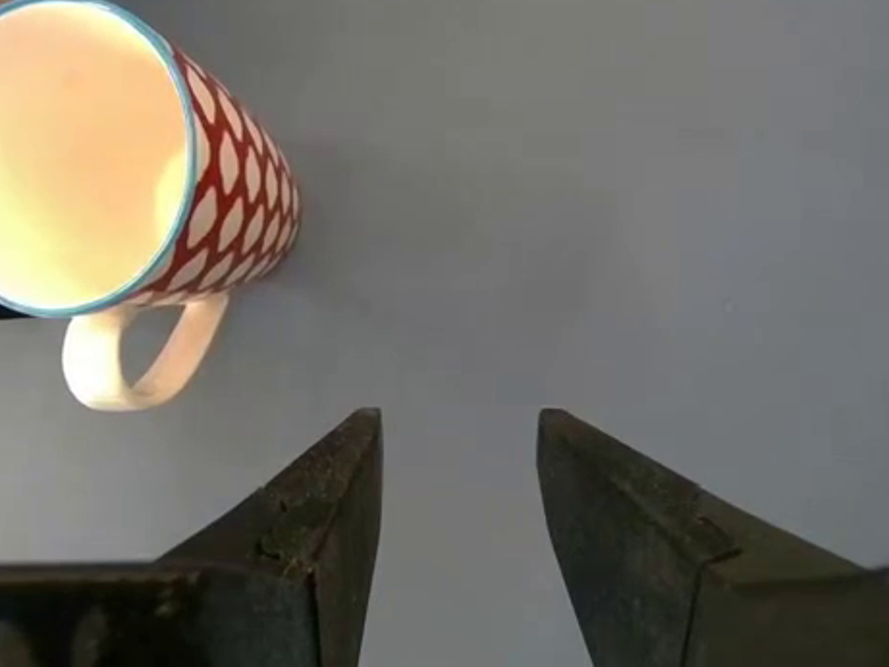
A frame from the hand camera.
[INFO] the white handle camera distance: 173mm
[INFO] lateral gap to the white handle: Left: 95mm
